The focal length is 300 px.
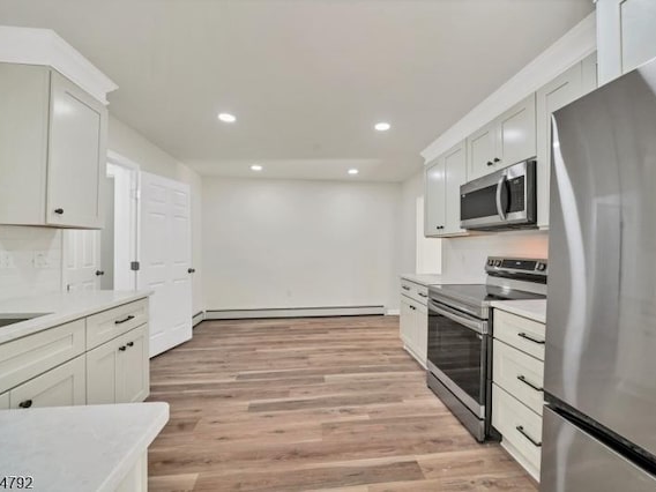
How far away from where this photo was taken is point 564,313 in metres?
1.04

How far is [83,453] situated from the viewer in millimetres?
556

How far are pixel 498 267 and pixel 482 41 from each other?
1.70 m

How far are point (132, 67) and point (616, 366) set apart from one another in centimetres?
292

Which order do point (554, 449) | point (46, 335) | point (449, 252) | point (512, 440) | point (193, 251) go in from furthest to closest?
point (193, 251), point (449, 252), point (512, 440), point (46, 335), point (554, 449)

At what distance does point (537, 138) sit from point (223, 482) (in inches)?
108

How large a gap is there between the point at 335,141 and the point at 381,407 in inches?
106

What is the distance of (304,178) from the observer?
17.4ft

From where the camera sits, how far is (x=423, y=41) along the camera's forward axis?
1.72 metres

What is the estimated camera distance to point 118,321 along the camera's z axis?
6.58ft

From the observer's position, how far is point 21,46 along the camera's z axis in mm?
1842

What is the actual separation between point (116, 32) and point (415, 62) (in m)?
1.76

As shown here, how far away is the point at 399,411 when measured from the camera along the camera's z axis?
7.58ft

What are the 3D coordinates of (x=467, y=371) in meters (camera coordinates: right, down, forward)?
(0.97, 0.87, 2.08)

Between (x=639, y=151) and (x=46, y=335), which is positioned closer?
(x=639, y=151)

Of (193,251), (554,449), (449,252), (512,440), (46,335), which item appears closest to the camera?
(554,449)

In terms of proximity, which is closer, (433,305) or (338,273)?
(433,305)

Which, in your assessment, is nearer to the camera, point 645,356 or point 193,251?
point 645,356

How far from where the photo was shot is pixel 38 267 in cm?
215

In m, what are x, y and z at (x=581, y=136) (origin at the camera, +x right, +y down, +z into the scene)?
(0.84, -0.36, 0.98)

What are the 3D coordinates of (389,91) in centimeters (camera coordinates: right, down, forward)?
(48, -117, 230)

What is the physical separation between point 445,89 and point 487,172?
0.75 meters

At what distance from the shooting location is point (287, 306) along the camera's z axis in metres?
5.36
